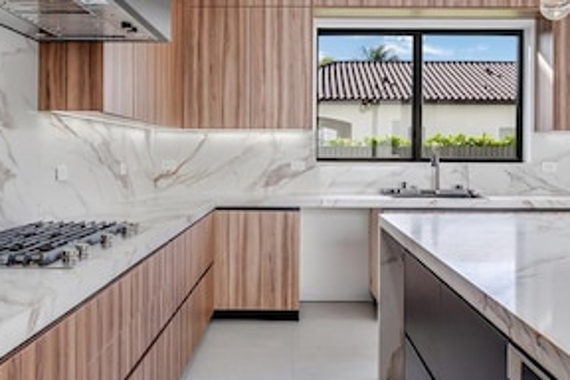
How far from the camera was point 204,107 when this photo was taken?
414 cm

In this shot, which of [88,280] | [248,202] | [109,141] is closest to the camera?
[88,280]

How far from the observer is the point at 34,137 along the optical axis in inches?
95.6

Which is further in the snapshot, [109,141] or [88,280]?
[109,141]

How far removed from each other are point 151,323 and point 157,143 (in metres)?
2.27

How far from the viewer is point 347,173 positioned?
180 inches

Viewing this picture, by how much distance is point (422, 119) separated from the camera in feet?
15.2

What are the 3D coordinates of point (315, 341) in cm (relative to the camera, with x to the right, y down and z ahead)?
(20, 98, 360)

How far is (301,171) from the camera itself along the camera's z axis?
4531 mm

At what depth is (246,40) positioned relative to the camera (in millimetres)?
4107

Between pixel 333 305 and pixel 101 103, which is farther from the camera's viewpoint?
pixel 333 305

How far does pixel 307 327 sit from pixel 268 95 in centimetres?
173

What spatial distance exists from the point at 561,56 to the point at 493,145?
90 cm

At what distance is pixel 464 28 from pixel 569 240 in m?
3.11

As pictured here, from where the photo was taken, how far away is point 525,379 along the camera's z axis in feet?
3.57

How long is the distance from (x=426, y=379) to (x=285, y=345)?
1.64m

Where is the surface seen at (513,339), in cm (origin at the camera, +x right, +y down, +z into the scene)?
(45, 29, 109)

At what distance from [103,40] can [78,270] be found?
1.30 meters

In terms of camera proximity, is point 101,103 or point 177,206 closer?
point 101,103

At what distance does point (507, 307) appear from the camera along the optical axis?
43.2 inches

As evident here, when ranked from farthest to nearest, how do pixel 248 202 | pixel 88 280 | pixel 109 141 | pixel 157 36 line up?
pixel 248 202 > pixel 109 141 > pixel 157 36 > pixel 88 280

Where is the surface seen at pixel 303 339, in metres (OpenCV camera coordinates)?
(0.12, 0.98, 3.63)

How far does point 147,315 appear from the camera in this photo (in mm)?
2134
